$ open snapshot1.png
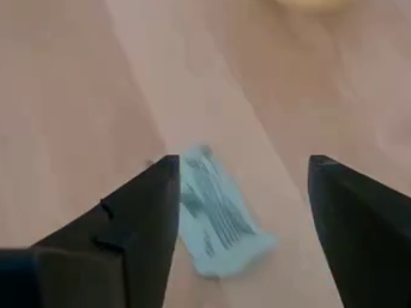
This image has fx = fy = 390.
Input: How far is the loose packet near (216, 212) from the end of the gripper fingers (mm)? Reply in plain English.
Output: Right now, the loose packet near (216, 212) is 53 mm from the gripper tips.
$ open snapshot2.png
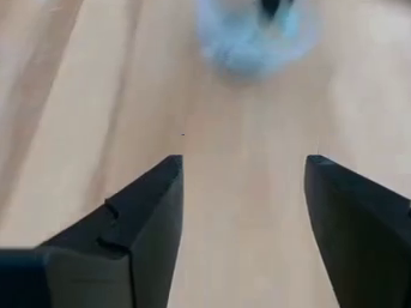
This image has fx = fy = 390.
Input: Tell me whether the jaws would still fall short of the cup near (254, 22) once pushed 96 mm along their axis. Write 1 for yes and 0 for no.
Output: 1
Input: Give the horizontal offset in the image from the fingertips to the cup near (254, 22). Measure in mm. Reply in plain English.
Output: The lateral shift required before the jaws line up with the cup near (254, 22) is 29 mm to the right.
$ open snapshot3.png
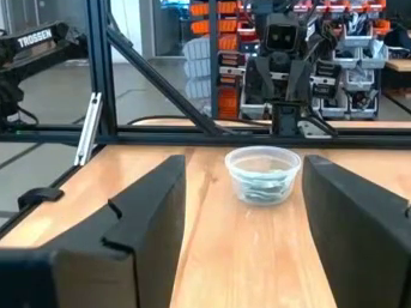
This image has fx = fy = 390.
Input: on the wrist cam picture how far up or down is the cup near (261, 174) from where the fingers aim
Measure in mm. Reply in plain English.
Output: The up/down offset of the cup near (261, 174) from the tool axis, in the gripper's frame, is 204 mm down.
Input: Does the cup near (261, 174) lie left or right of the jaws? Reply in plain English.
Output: With the gripper as reference, the cup near (261, 174) sits to the right.
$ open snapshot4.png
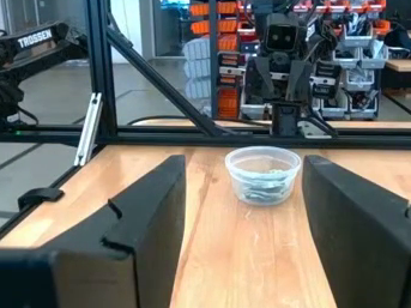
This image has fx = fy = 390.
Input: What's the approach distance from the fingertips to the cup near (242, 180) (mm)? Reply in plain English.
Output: For the fingertips to be even with the cup near (242, 180), the arm must advance 338 mm.
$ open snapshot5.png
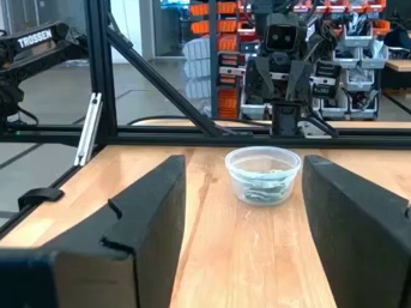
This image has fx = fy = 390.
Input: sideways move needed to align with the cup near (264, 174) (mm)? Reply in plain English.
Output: To line the gripper up with the cup near (264, 174), it needs to move 63 mm to the right.
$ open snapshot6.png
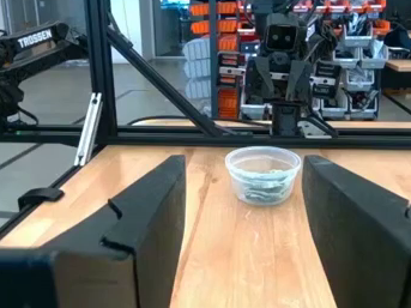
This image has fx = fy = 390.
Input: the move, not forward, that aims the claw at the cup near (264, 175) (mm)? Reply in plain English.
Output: To center the cup near (264, 175) on the tool axis, the gripper moves 63 mm to the right and 204 mm down.
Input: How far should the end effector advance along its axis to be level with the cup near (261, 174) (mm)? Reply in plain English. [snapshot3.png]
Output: Moving straight along its axis, the tool tip reaches the level of the cup near (261, 174) after 339 mm.
